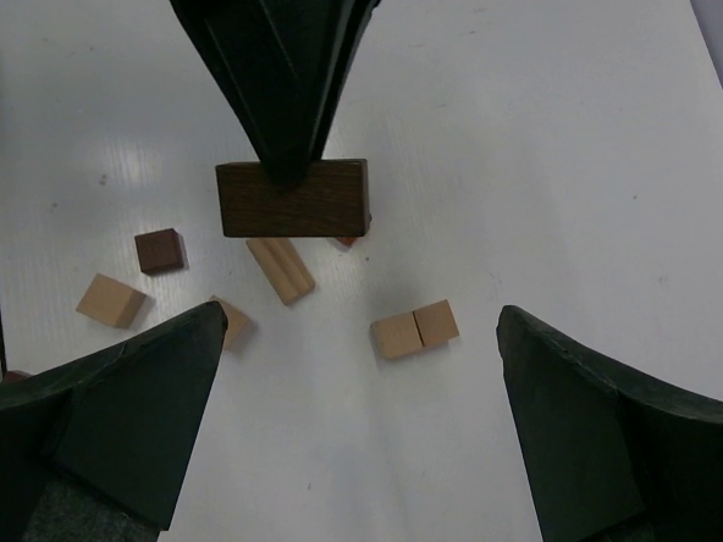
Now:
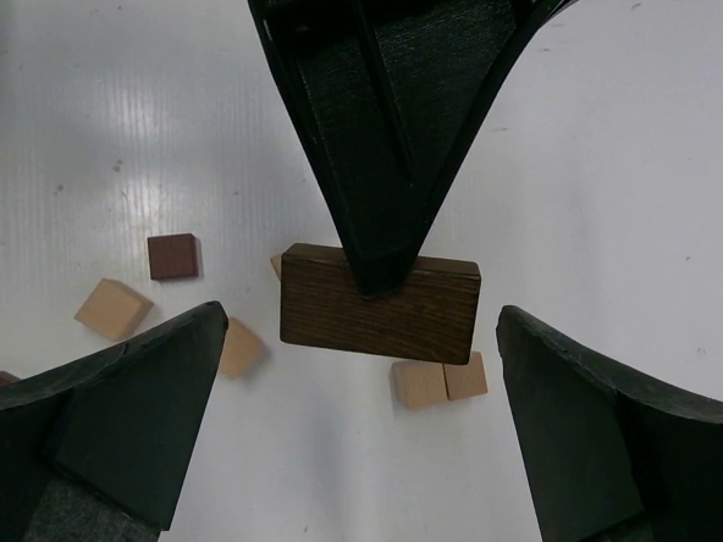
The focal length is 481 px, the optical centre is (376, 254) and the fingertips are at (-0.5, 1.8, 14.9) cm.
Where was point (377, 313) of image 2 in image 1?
[290, 201]
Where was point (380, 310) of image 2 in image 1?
[291, 199]
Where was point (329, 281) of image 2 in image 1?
[251, 181]
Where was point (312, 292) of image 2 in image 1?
[241, 192]
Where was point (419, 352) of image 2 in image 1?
[325, 229]
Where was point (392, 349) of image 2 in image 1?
[306, 230]
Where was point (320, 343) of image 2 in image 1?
[251, 233]
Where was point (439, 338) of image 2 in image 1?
[338, 216]
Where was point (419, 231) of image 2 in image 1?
[307, 129]
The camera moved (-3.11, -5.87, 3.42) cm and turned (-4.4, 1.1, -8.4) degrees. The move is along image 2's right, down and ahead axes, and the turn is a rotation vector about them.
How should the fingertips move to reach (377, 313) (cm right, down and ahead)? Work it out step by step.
Same point in image 1: (290, 201)
Lens distortion: small
Without the rotation = (290, 201) rotated by (4.4, -1.1, 8.4) degrees = (291, 150)
Disparity in y = 150 - 313 = -163 px
Pixels from centre = 150 - 254 = -104 px
Depth = (focal length × move down - pixels from centre × move ahead) / disparity = (481 × (-5.87) - (-104) × 3.42) / (-163) = (-2823.47 - (-355.68)) / (-163) = -2467.79 / (-163) = 15.1 cm
Right of the camera = (x - centre x) × depth / focal length = (377 - 376) × 15.1 / 481 = 0.0 cm
Down from the camera = (y - centre y) × depth / focal length = (313 - 254) × 15.1 / 481 = 1.9 cm
From the fingertips = (right, down, depth) - fingertips = (0.0, 1.9, 15.1) - (-0.5, 1.8, 14.9) = (0.5, 0.1, 0.2) cm
Between the fingers? yes
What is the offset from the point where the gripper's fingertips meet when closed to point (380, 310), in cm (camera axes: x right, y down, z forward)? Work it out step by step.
Same point in image 1: (291, 199)
Lens distortion: small
Without the rotation = (291, 199) rotated by (4.4, -1.1, 8.4) degrees = (292, 148)
Disparity in y = 148 - 310 = -162 px
Pixels from centre = 148 - 254 = -106 px
Depth = (focal length × move down - pixels from centre × move ahead) / disparity = (481 × (-5.87) - (-106) × 3.42) / (-162) = (-2823.47 - (-362.52)) / (-162) = -2460.95 / (-162) = 15.2 cm
Right of the camera = (x - centre x) × depth / focal length = (380 - 376) × 15.2 / 481 = 0.1 cm
Down from the camera = (y - centre y) × depth / focal length = (310 - 254) × 15.2 / 481 = 1.8 cm
From the fingertips = (right, down, depth) - fingertips = (0.1, 1.8, 15.2) - (-0.5, 1.8, 14.9) = (0.6, 0.0, 0.3) cm
Between the fingers? yes
